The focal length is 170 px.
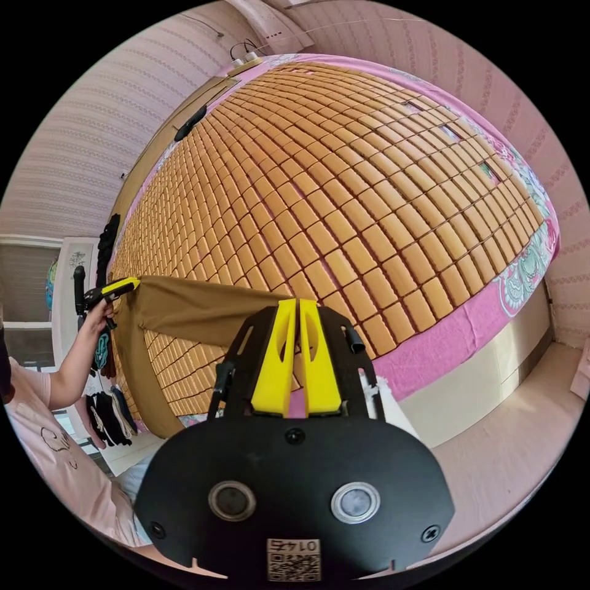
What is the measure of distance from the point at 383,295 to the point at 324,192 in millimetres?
143

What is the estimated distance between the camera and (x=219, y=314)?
0.243 meters

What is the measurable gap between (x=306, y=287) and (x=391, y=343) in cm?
11.1

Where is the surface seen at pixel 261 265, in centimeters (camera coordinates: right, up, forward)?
(-4.6, 4.6, 21.9)

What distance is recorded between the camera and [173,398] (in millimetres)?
322

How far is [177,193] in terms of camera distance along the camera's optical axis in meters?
0.330

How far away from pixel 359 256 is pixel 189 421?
48.9 centimetres

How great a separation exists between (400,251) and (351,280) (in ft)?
0.203

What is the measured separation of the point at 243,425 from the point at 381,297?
16.3 cm

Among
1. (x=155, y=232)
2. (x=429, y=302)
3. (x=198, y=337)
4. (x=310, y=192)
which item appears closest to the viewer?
(x=429, y=302)

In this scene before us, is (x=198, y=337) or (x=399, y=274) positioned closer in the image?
(x=399, y=274)

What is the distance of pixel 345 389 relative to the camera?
0.200 ft

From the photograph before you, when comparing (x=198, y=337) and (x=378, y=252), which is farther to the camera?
(x=198, y=337)

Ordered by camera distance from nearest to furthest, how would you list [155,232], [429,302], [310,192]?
[429,302], [310,192], [155,232]

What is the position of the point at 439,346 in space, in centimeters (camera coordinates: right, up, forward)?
(15.0, -4.8, 13.9)

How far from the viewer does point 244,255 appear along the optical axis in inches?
9.10

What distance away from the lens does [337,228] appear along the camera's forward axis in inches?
7.15

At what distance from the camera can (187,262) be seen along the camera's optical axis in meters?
0.287

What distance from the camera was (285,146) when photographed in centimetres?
21.0

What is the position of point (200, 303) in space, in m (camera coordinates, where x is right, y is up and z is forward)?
(-0.162, -0.005, 0.262)

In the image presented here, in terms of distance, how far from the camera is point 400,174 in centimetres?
14.9

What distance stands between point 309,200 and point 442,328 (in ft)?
0.699

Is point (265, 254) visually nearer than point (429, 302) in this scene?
No
